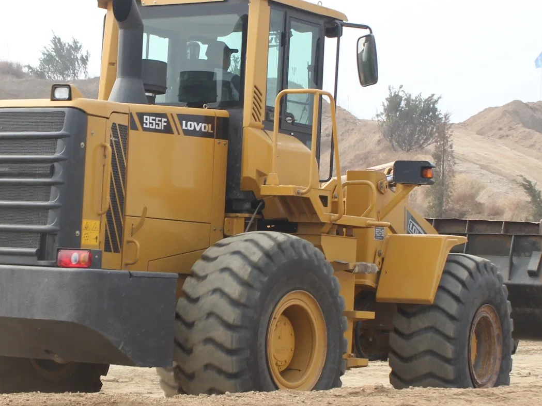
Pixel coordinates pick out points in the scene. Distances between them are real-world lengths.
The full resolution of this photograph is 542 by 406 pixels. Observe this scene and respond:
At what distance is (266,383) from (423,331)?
2.59 m

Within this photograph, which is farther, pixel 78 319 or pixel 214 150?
pixel 214 150

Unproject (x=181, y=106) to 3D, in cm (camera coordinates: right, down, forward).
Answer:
(-71, -77, 953)

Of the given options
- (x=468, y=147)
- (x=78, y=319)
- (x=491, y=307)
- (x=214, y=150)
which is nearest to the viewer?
(x=78, y=319)

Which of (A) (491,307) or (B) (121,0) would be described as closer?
(B) (121,0)

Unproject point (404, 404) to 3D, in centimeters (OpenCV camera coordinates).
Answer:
(83, 126, 770)

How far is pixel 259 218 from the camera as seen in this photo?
32.0 feet

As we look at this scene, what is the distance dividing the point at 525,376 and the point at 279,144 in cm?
816

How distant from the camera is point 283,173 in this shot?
9.56m

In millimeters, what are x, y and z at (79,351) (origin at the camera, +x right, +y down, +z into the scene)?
(-1287, 996, 8023)

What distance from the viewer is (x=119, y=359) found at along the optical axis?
7.99 m

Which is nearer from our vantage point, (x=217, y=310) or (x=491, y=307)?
(x=217, y=310)

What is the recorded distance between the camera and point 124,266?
8520mm

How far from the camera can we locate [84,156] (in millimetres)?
8201

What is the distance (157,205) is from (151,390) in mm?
5137

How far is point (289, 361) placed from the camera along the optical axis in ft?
29.9

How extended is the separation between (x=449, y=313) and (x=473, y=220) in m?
3.62

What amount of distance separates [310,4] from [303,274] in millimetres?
2574

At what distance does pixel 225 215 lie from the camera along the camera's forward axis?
9.51 meters

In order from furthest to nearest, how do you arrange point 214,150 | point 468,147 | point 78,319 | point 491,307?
1. point 468,147
2. point 491,307
3. point 214,150
4. point 78,319

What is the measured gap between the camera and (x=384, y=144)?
53160 mm

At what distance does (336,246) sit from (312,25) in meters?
1.91

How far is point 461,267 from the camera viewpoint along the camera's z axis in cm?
1085
